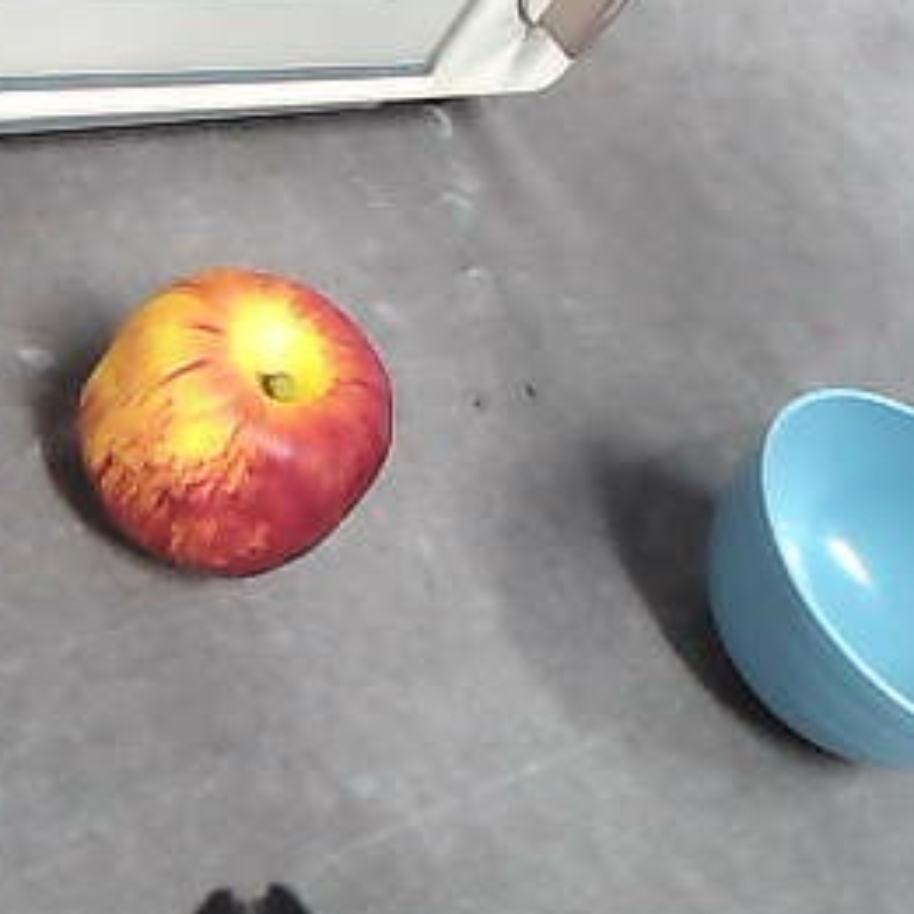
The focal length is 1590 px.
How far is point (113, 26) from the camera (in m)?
0.430
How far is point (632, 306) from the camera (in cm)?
56.9
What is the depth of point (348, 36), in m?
0.484
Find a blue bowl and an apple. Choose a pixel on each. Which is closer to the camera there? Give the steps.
Blue bowl: at (901, 614), depth ≈ 51.7 cm
Apple: at (239, 397), depth ≈ 37.2 cm
Comparison: 37.2 < 51.7
Closer: apple
